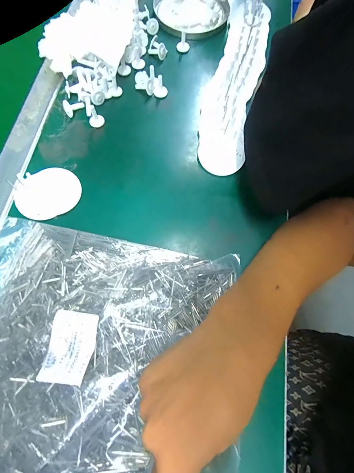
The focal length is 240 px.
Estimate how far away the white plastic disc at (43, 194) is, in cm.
29.6
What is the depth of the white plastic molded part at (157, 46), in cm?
37.7
